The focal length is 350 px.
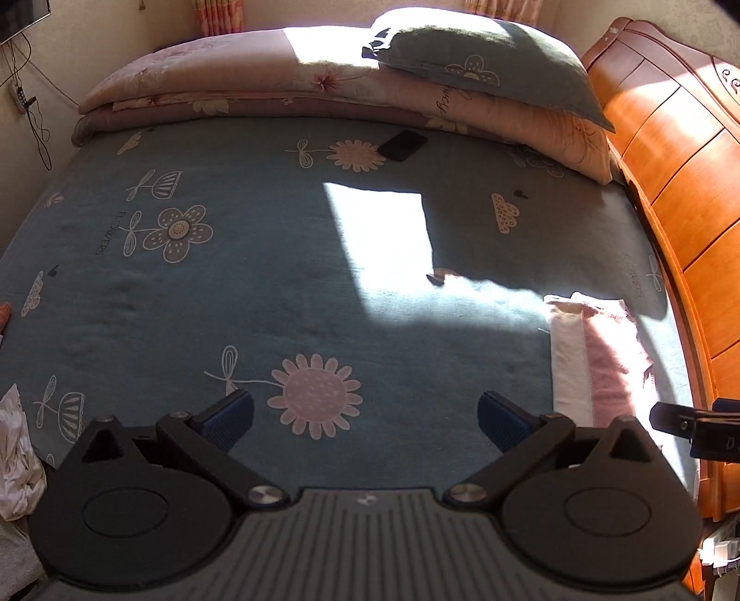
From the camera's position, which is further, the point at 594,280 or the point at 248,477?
the point at 594,280

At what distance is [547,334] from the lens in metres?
0.60

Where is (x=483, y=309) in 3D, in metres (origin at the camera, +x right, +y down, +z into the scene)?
(0.219, -0.005, 0.620)

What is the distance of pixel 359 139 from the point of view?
86.5 cm

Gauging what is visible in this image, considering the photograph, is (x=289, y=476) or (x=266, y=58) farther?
(x=266, y=58)

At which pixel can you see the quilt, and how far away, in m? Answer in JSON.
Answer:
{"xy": [231, 88], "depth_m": 0.834}

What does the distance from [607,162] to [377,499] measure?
1.21 meters

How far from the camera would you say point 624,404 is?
52.4 cm

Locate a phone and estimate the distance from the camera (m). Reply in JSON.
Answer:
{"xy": [403, 144], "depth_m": 0.866}

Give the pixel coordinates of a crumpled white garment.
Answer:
[16, 463]

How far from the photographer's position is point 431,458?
486mm

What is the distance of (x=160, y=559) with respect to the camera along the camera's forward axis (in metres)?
0.04

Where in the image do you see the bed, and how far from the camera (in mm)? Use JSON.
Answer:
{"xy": [231, 296], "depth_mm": 599}

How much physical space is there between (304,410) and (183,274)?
368mm

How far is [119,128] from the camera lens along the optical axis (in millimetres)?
883

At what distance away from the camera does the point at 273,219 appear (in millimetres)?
696

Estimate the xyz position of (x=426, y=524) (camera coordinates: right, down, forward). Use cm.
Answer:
(1.1, 3.8, 5.3)

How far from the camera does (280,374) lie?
536 mm

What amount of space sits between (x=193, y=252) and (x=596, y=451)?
72.8 centimetres

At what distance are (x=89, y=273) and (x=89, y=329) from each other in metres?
0.16

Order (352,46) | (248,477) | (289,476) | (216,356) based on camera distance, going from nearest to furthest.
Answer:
(248,477), (289,476), (216,356), (352,46)
